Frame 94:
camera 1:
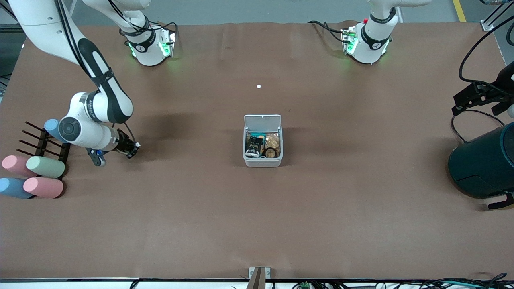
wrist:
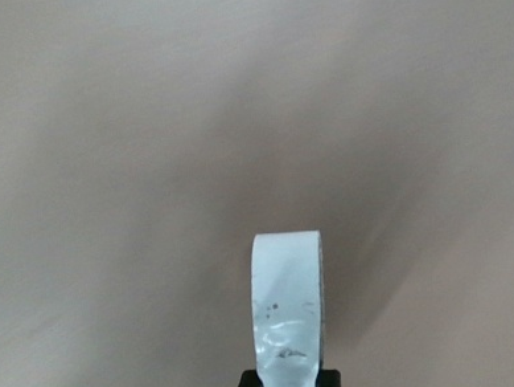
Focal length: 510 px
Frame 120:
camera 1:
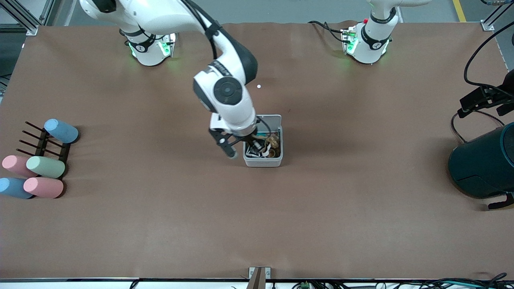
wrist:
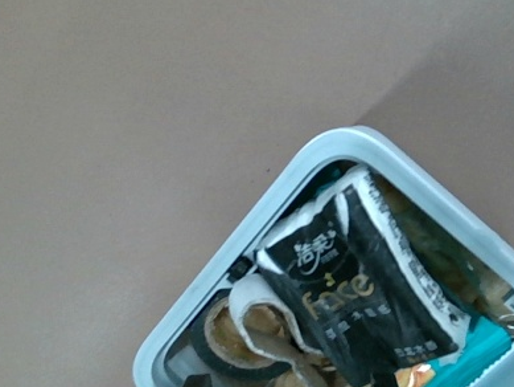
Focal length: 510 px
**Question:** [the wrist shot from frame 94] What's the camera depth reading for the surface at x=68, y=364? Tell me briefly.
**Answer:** Estimated at 7.4 inches.

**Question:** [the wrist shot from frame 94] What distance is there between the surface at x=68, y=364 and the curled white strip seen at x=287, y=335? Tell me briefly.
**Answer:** Somewhere around 3.5 inches.

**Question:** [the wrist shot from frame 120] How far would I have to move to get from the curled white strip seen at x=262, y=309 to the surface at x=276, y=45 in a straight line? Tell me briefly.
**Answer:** Roughly 6.6 inches in a straight line.

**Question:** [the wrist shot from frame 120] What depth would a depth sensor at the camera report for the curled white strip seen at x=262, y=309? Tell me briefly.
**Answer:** 7.9 inches, roughly.

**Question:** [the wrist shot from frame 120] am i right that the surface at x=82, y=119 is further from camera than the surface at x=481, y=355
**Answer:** Yep

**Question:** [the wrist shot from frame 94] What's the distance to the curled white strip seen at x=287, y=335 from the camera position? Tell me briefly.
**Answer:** The camera is 5.7 inches from the curled white strip seen at x=287, y=335.

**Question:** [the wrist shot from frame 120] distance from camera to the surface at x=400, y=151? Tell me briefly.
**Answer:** It's roughly 7.2 inches from the lens.

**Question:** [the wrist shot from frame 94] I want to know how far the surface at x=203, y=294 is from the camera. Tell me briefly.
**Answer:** Close to 7.2 inches.

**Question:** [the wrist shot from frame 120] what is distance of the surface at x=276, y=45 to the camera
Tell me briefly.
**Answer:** 12.0 inches from the camera.

